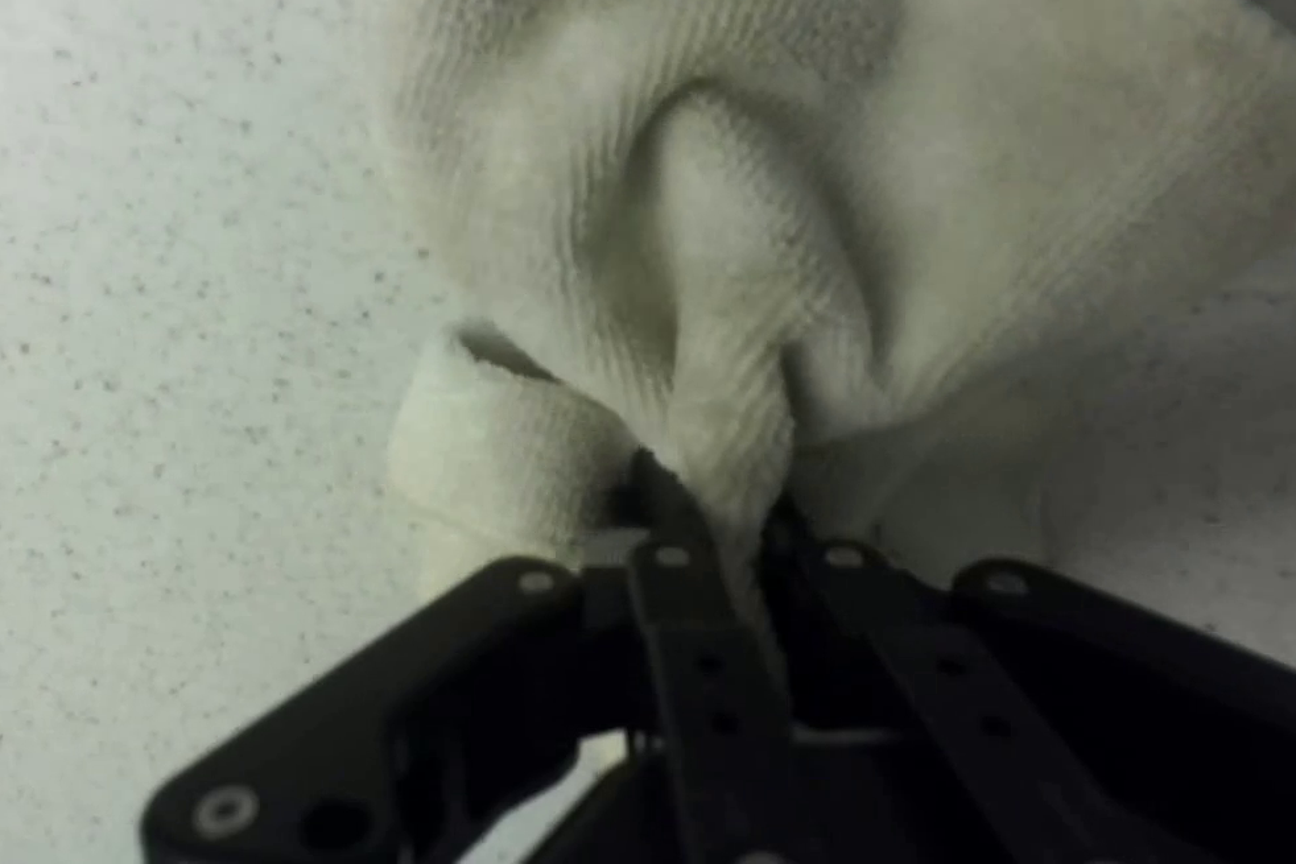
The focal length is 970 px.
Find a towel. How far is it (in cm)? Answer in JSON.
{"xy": [826, 160], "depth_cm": 14.6}
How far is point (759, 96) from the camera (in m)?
0.144
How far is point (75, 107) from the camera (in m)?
0.165
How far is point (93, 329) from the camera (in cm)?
18.5
